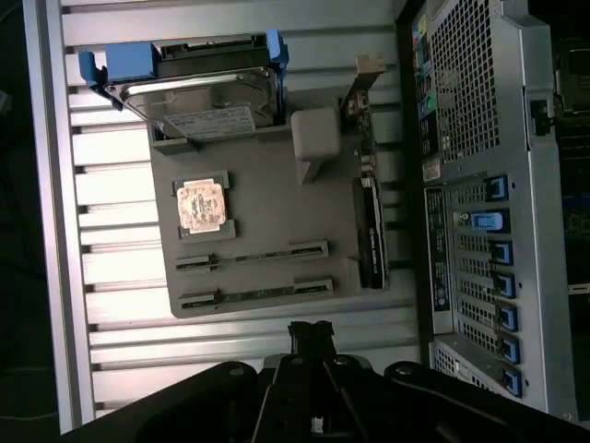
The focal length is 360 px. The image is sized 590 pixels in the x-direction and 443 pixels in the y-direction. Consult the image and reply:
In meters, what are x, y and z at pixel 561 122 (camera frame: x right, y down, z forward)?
(0.260, -0.101, 0.348)

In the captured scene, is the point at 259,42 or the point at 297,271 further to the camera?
the point at 297,271

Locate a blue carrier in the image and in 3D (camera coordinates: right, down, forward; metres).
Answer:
(198,83), at (-0.056, -0.083, 0.212)

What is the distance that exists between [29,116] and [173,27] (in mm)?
1062

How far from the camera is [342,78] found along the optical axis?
36.3cm

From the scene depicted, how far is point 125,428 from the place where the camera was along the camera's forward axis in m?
0.073

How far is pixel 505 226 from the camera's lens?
221mm

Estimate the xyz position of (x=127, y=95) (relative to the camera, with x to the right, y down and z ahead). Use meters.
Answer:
(-0.100, -0.078, 0.216)

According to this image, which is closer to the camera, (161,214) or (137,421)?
(137,421)

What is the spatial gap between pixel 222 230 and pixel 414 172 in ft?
0.632

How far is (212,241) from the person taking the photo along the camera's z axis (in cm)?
35.2

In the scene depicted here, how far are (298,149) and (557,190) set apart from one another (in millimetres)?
146

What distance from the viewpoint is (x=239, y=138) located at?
352mm

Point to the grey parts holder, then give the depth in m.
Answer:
(268,204), 0.353 m

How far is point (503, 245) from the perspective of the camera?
0.728 ft

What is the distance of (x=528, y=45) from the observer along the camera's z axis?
0.644 ft

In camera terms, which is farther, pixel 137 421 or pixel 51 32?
pixel 51 32

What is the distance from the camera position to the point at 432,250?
1.141 feet

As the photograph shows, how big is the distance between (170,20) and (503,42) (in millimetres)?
302
